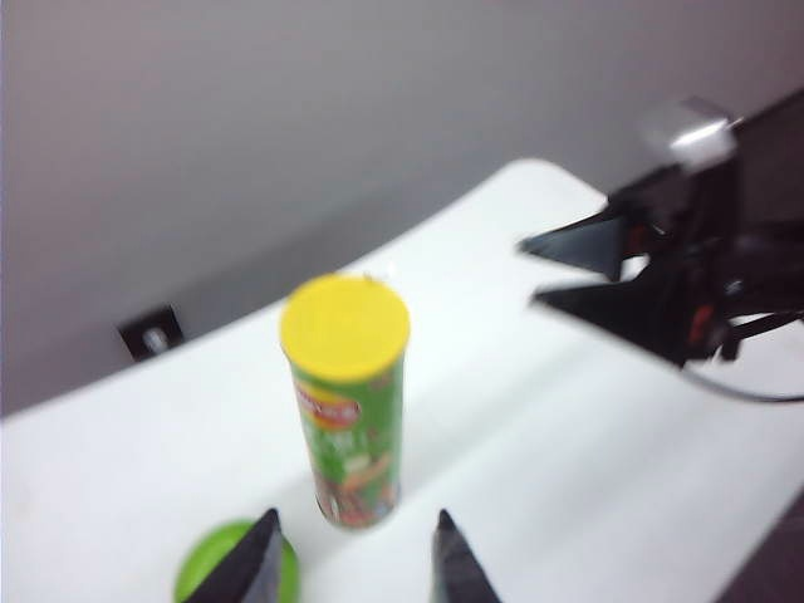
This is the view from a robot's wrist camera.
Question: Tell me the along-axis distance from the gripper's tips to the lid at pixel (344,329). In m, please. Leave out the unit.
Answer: 0.201

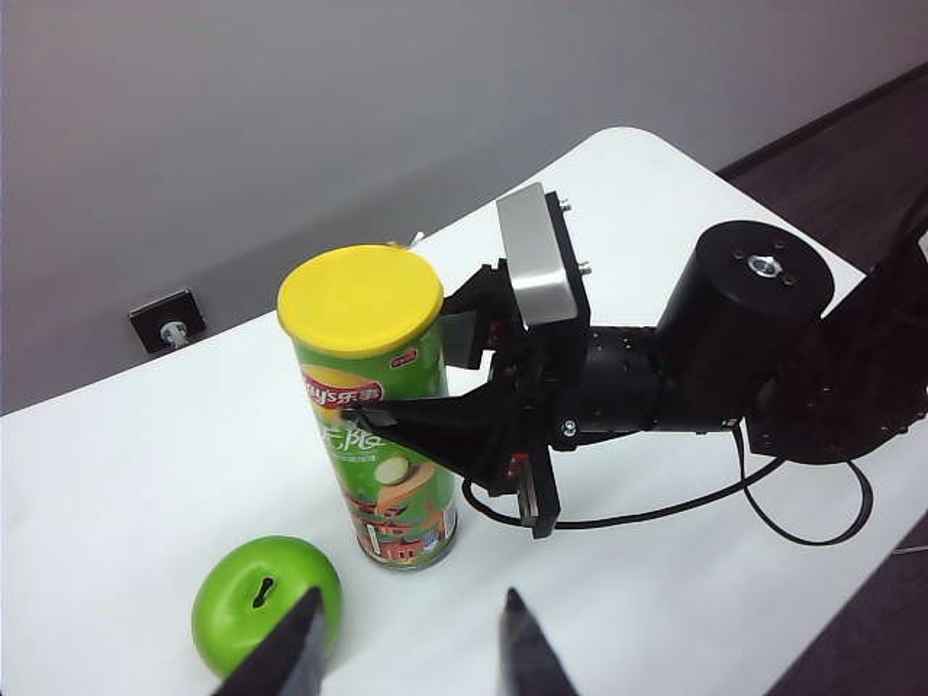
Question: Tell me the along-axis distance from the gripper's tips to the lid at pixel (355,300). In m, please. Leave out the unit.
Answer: 0.195

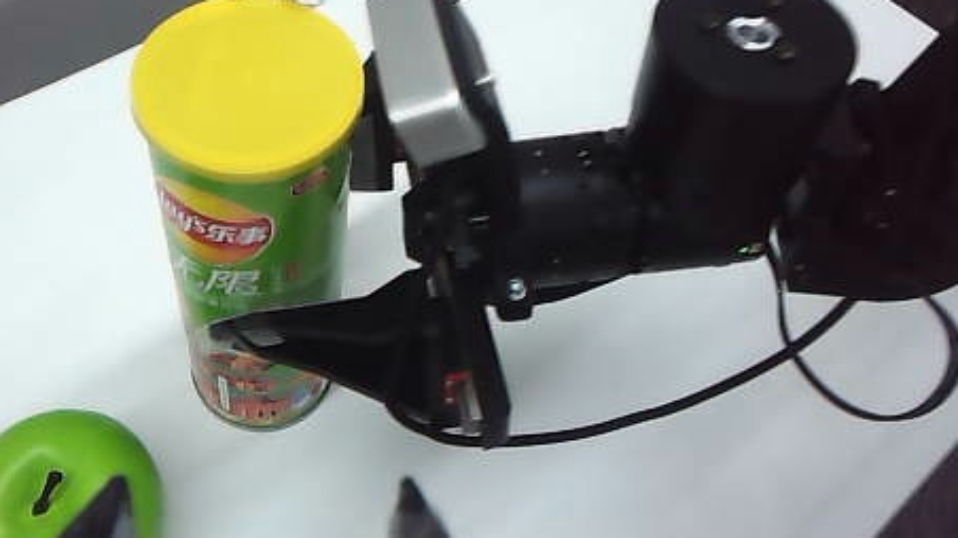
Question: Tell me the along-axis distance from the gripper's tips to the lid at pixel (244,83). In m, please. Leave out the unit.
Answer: 0.201

